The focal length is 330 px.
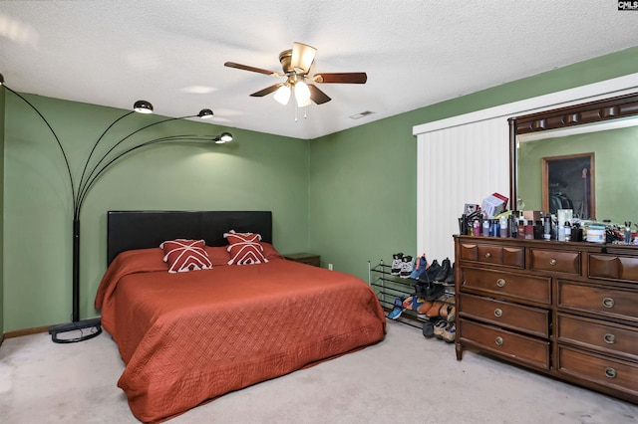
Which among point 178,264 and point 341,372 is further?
point 178,264

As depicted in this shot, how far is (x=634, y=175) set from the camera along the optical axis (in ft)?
7.68

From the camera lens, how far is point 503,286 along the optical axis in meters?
2.55

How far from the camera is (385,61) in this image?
8.77 feet

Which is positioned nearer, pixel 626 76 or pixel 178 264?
pixel 626 76

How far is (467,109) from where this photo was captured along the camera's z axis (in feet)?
11.1

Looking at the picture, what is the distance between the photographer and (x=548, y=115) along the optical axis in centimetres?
276

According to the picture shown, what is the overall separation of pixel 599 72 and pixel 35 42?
4.17m

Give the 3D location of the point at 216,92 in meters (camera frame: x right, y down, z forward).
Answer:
(-1.03, -1.21, 3.35)

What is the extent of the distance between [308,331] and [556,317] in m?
1.77

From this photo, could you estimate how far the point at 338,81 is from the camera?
93.3 inches

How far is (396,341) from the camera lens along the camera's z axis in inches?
126

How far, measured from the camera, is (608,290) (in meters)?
2.10

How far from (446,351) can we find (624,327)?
130 centimetres

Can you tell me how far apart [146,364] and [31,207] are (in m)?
2.53

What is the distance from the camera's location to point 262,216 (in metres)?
4.90

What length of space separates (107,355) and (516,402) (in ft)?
10.5

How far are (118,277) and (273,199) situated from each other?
7.89 feet

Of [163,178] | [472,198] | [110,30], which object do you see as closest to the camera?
[110,30]

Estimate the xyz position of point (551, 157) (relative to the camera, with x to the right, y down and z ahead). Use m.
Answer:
(1.92, -0.45, 2.76)

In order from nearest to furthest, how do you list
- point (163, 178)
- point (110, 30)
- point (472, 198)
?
point (110, 30) → point (472, 198) → point (163, 178)

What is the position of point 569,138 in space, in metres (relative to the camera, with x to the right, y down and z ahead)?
(2.00, -0.58, 2.66)

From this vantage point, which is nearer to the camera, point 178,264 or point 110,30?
point 110,30
